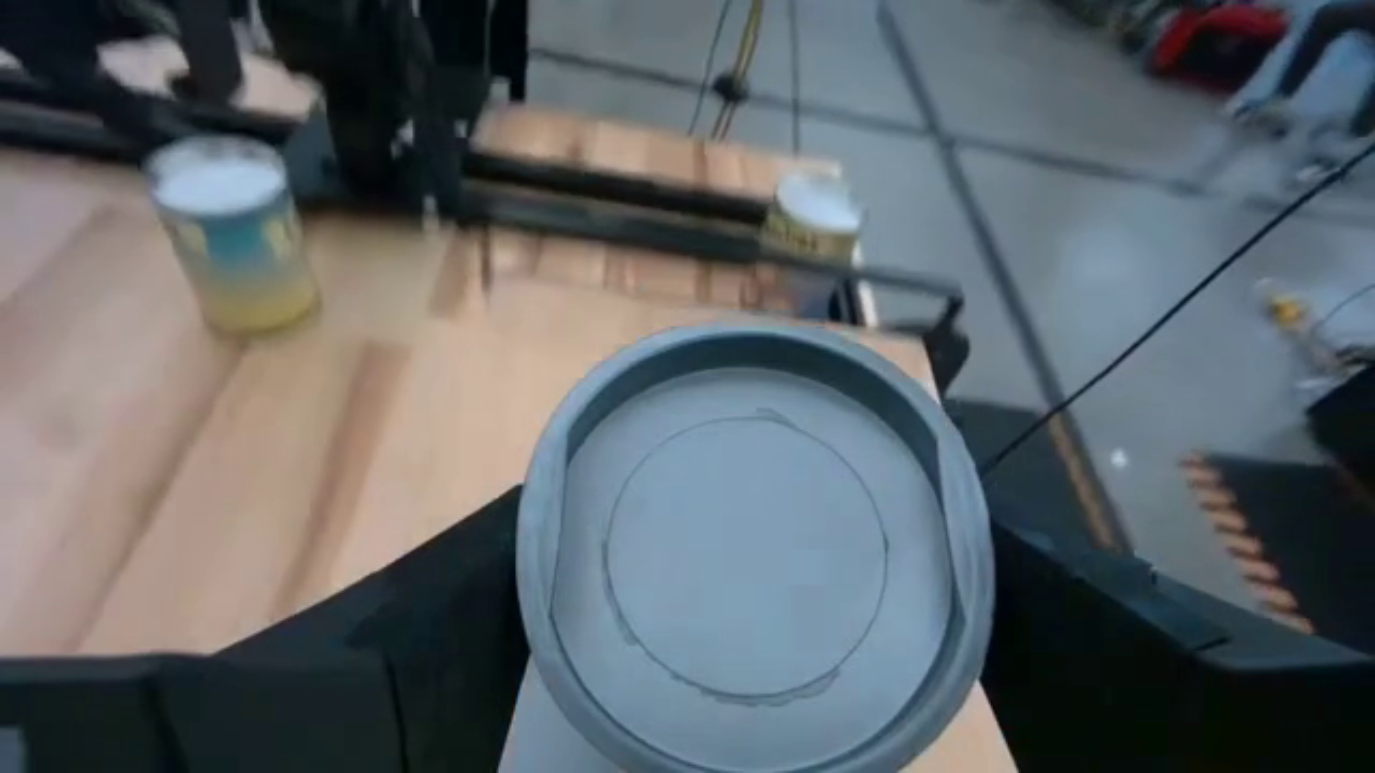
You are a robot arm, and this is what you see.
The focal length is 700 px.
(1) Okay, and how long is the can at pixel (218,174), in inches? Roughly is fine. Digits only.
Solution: 4
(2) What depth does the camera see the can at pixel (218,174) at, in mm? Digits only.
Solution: 371
